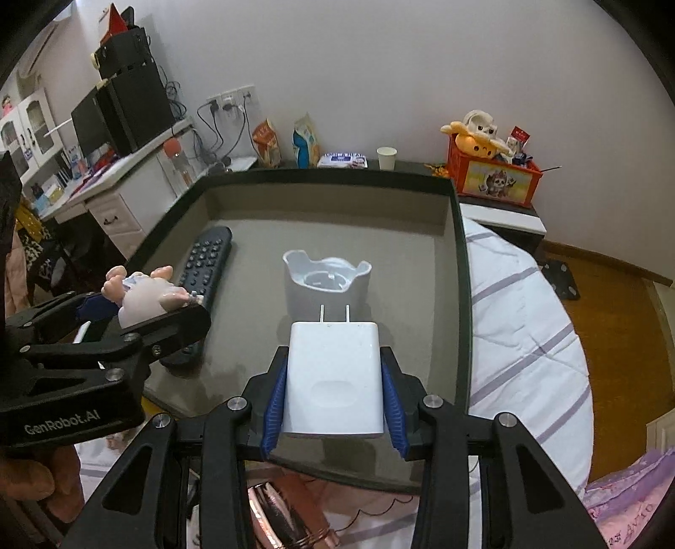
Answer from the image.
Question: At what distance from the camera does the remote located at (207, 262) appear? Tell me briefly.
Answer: 22.2 centimetres or so.

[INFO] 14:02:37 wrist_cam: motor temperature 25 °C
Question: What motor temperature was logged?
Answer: The logged motor temperature was 25 °C.

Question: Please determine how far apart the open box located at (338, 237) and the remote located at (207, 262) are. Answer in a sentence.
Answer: That's roughly 12.7 centimetres.

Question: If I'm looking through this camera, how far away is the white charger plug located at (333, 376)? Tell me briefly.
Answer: Depth: 9.8 centimetres.

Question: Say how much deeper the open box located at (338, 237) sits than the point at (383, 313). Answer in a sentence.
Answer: Depth difference is 5.4 centimetres.

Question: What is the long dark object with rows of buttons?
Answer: A remote control

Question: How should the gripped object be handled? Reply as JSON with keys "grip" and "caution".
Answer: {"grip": "hold it by the sides of its body", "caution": "avoid bending the metal prongs"}

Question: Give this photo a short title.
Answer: Robot gripper at work in a bedroom

